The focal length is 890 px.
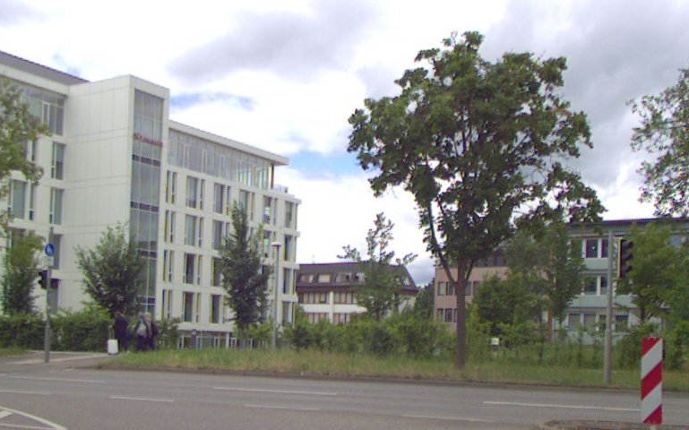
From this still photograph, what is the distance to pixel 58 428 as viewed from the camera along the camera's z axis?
1106cm

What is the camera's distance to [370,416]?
13.8 m

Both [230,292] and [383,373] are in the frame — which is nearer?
[383,373]

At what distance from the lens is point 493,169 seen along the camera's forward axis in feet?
78.2

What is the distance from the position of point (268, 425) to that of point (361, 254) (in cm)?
2617

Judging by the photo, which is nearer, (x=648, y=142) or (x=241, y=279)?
(x=648, y=142)

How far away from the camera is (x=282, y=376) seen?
73.2ft

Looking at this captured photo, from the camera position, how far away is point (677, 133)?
66.1ft

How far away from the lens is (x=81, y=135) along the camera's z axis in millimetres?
69679

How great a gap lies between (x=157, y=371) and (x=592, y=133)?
41.9 feet

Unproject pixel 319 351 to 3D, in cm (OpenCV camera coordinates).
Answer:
(-75, 397, 2656)

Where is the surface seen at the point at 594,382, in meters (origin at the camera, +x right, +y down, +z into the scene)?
(5.48, 3.60, 19.97)

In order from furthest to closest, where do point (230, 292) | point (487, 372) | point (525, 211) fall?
point (230, 292), point (525, 211), point (487, 372)

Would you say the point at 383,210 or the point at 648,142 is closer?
the point at 648,142

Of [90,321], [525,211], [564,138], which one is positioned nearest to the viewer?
[564,138]

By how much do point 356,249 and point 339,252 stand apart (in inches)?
28.6

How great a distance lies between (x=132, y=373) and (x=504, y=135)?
11.6 m

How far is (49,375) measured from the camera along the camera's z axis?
21305 millimetres

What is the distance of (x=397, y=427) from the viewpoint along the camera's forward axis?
40.4ft

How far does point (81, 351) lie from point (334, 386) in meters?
15.3

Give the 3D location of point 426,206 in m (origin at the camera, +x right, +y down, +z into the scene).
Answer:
(2.14, -0.18, 23.94)

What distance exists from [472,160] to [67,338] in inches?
839

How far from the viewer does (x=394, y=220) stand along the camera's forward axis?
37853mm
